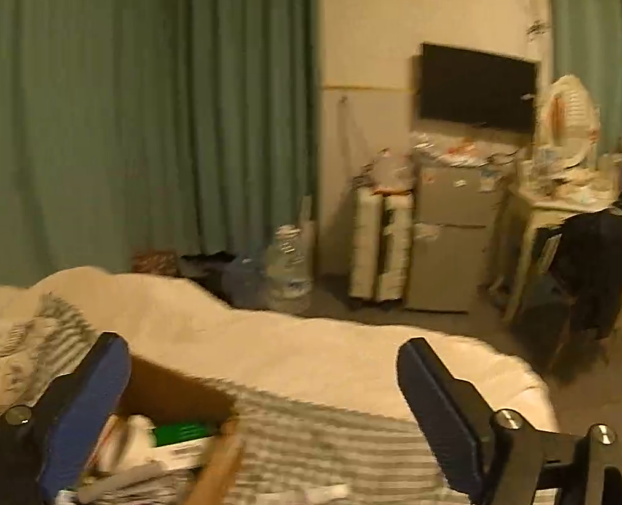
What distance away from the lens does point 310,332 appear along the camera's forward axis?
2.449ft

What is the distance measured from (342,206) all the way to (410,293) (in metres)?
0.663

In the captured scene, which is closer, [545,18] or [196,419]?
[196,419]

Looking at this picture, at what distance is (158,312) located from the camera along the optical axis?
2.348ft

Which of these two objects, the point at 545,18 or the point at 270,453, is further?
the point at 545,18

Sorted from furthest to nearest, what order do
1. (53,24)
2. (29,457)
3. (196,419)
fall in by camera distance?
(53,24) → (196,419) → (29,457)

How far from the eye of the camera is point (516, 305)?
1.836 metres

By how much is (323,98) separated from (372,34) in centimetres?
48.3

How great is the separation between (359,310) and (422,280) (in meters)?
0.374

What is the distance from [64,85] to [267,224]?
1.505m

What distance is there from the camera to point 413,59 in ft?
6.129

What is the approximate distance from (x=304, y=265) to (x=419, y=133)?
3.230 feet

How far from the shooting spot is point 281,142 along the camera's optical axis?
2193 millimetres

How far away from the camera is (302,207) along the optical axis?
2313 mm

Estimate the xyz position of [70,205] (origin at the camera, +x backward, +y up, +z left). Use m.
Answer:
(-1.326, 0.187, 0.979)

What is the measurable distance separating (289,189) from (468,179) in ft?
3.531

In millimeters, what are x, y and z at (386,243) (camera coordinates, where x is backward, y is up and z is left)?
(-1886, 43, -379)

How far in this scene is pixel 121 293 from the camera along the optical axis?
0.721 meters

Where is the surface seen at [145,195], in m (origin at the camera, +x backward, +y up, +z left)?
(-2.000, 0.321, 0.938)

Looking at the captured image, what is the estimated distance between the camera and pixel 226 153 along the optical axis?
7.387 feet

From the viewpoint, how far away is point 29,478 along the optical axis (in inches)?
2.23

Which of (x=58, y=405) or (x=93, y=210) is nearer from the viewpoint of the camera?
(x=58, y=405)

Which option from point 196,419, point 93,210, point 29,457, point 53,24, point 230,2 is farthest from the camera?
point 230,2
